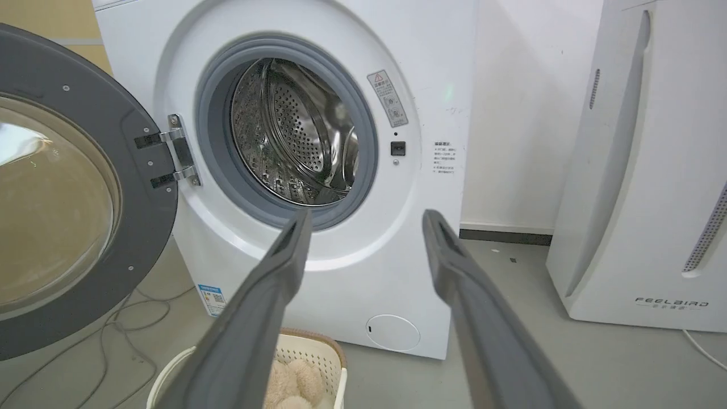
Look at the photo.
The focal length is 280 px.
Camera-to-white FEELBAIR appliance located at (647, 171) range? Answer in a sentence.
The camera is 464 mm from the white FEELBAIR appliance located at (647, 171).
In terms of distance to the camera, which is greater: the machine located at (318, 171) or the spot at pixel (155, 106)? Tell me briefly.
The machine located at (318, 171) is farther.
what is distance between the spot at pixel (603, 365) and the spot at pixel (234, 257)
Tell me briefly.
Approximately 822 mm.
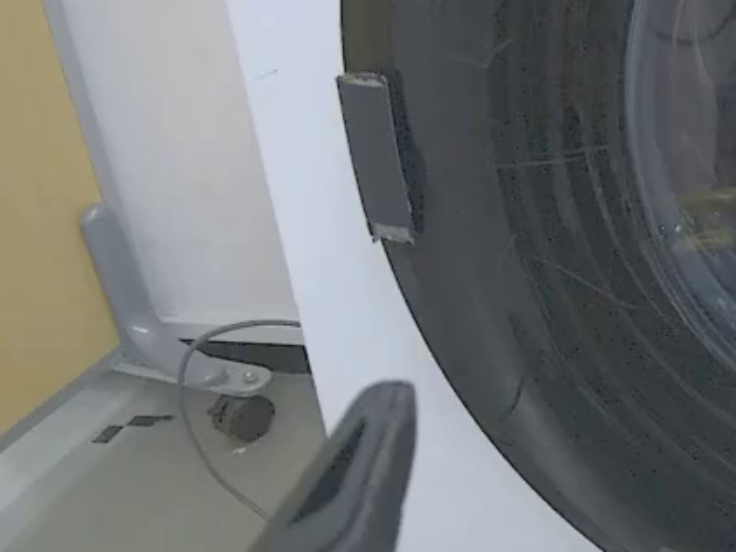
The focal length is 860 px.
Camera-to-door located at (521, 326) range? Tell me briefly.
The camera is 336 mm from the door located at (521, 326).
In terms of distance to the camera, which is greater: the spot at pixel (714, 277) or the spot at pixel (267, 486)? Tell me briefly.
The spot at pixel (267, 486) is farther.
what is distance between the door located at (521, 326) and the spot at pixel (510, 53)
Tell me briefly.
Approximately 103 mm.
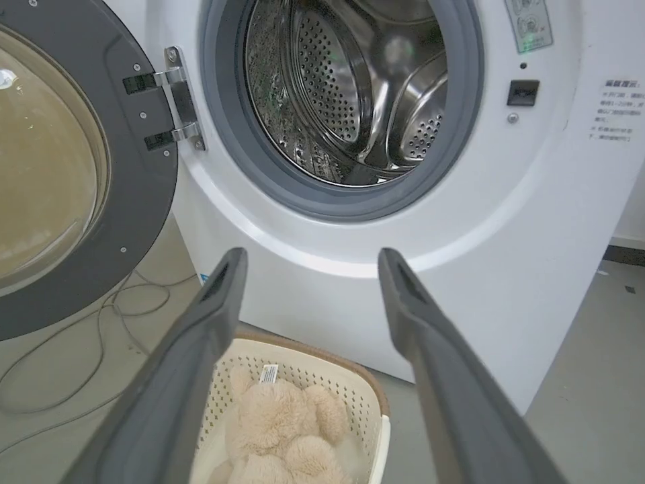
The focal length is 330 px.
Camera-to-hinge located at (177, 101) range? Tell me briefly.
The camera is 440 mm from the hinge located at (177, 101).
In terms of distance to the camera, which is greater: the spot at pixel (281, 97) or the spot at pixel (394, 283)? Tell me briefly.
The spot at pixel (281, 97) is farther.
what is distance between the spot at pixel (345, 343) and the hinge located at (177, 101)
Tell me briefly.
Approximately 459 mm.
